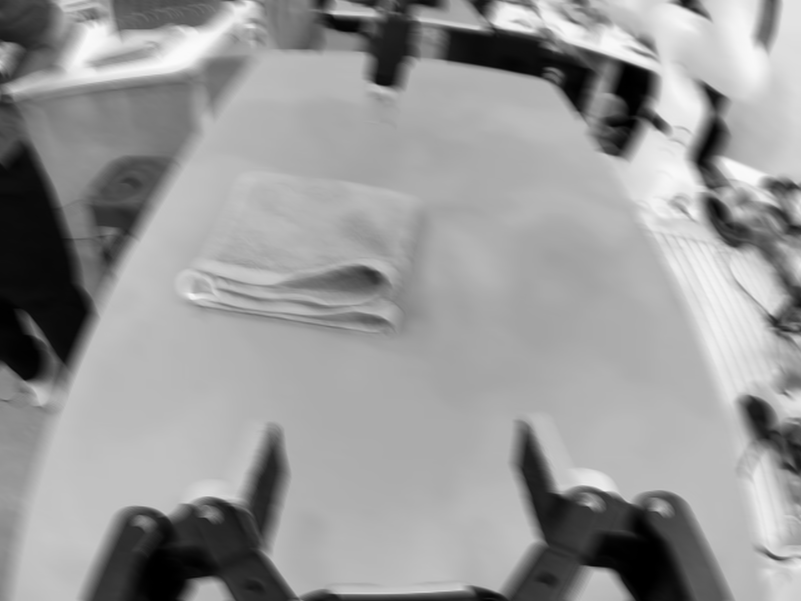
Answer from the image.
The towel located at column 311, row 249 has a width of 18.2 cm.
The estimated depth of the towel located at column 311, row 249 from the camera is 40.6 cm.
